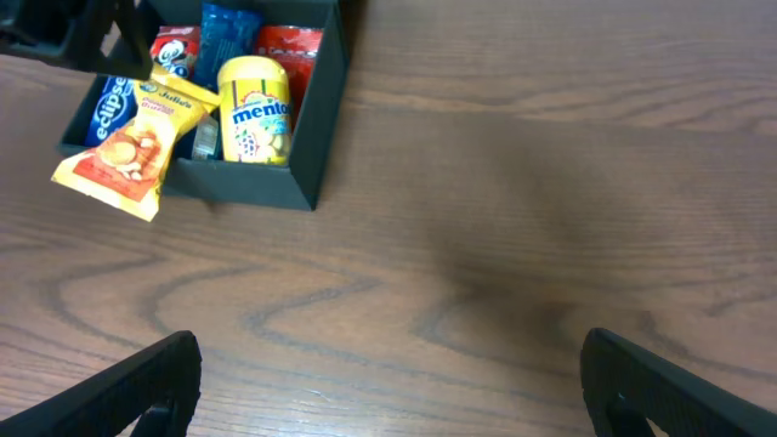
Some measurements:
- The gripper should point straight at the red packet at x=287, y=43. How far must it move in each in-plane direction?
- left by 9.8 cm, up by 6.6 cm
- Tell me which is closer to the gripper: the container at x=214, y=181 or the blue packet at x=231, y=26.
- the container
- Tell me the sideways distance I'd have to cover to line up with the yellow packet at x=114, y=171.
- left by 19.0 cm
- The yellow packet at x=114, y=171 — how far ahead of the fingertips along the approach axis?
- about 18.8 cm
- If I'm looking through this camera, how far away is the red packet at x=287, y=43?
- about 38.4 cm
